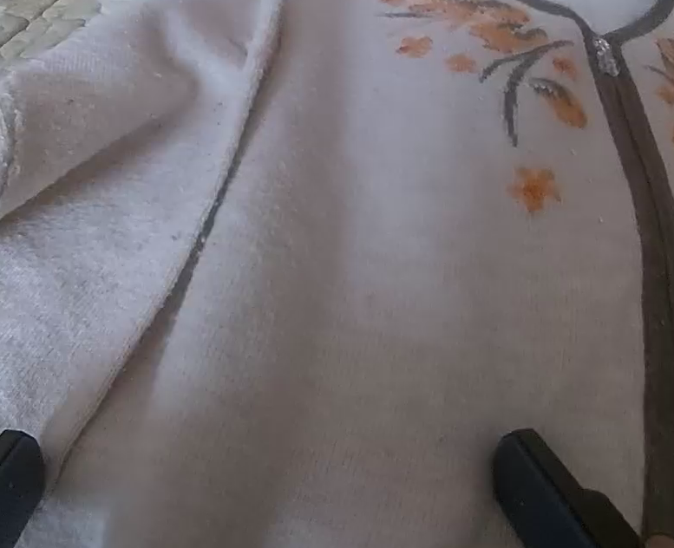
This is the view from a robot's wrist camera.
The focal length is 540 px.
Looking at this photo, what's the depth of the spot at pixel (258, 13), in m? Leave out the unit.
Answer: 0.192
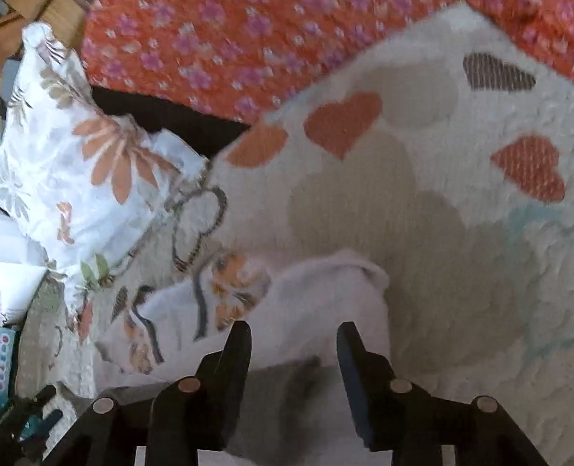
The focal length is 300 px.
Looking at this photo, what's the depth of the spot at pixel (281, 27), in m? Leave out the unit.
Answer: 0.311
